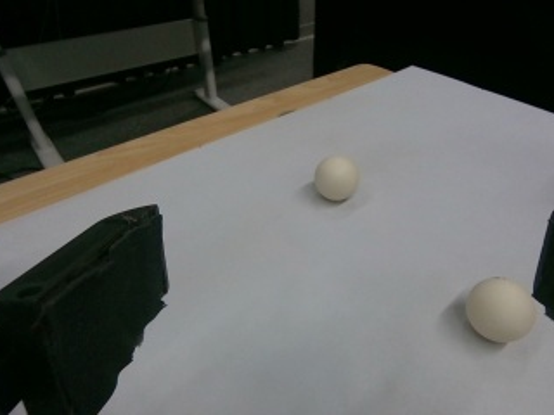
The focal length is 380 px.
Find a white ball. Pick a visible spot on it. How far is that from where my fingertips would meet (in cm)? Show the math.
Where the fingertips would meet: pixel (346, 232), depth ≈ 11.4 cm
White ball: pixel (499, 305), depth ≈ 22.3 cm
Ahead = object depth - fingertip depth = 22.3 - 11.4 = 10.9 cm
Right of the fingertips ≈ 10.0 cm
Down from the fingertips ≈ 5.1 cm
Distance = √(ahead² + right² + down²) = √(10.9² + 10.0² + 5.1²) = 15.6 cm
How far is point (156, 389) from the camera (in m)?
0.209
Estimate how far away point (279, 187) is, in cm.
35.8
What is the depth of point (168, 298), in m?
0.257
